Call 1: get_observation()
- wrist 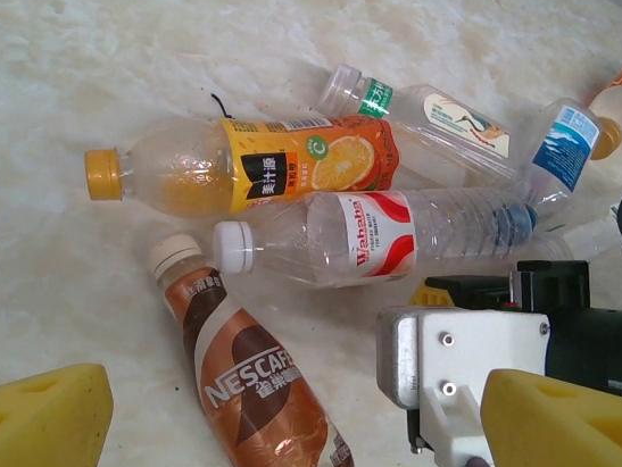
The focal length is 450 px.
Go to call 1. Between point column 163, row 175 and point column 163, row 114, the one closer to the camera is point column 163, row 175.
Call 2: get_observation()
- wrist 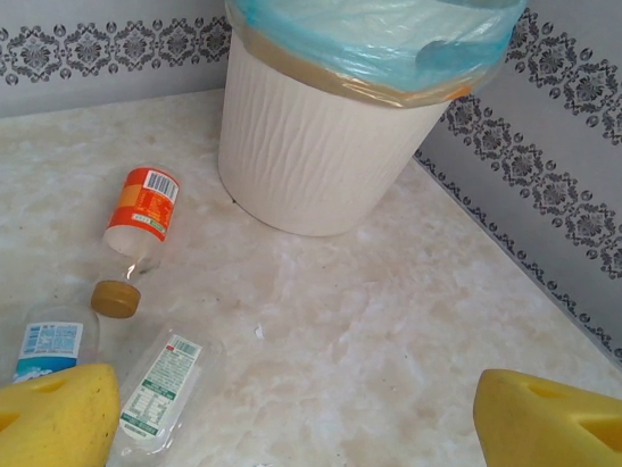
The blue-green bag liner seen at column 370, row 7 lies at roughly 32 centimeters from the camera.
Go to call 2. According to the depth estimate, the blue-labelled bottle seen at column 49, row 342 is 32 centimeters from the camera.
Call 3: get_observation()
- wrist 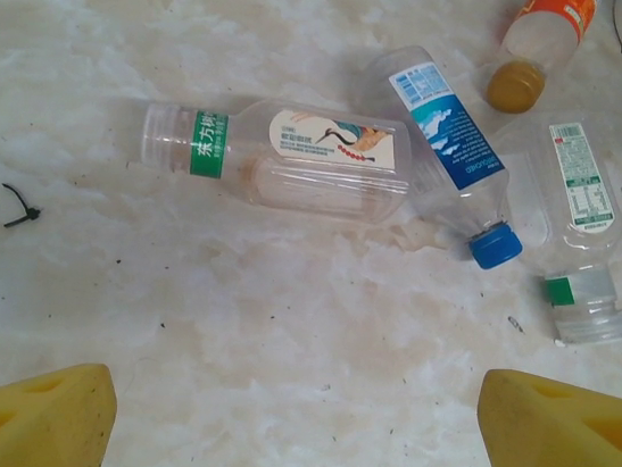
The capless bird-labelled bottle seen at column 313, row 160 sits 26 centimeters from the camera.
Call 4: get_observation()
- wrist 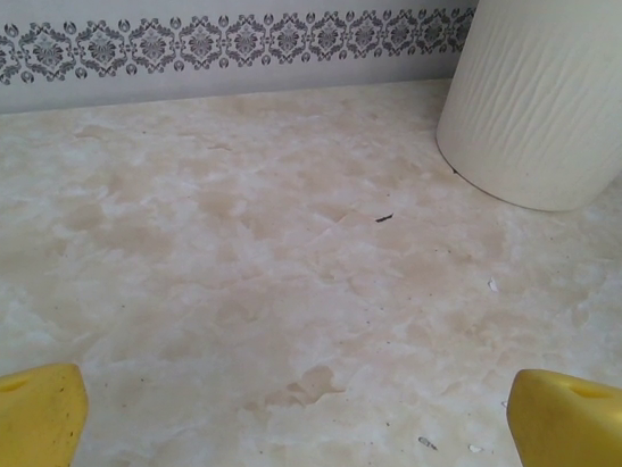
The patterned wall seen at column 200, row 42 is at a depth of 56 centimeters.
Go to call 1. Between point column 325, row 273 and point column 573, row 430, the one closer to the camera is point column 573, row 430.
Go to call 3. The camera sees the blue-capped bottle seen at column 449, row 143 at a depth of 29 centimeters.
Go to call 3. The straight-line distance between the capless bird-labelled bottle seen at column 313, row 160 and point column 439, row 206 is 10 centimeters.
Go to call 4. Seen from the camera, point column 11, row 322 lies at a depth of 35 centimeters.
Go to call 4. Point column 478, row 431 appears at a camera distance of 35 centimeters.
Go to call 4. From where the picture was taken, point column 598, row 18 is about 38 centimeters away.
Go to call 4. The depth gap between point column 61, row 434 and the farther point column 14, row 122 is 43 centimeters.
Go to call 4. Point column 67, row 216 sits 43 centimeters from the camera.
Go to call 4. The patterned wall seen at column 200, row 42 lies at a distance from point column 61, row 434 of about 56 centimeters.
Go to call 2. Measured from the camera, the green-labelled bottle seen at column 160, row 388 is 32 centimeters away.
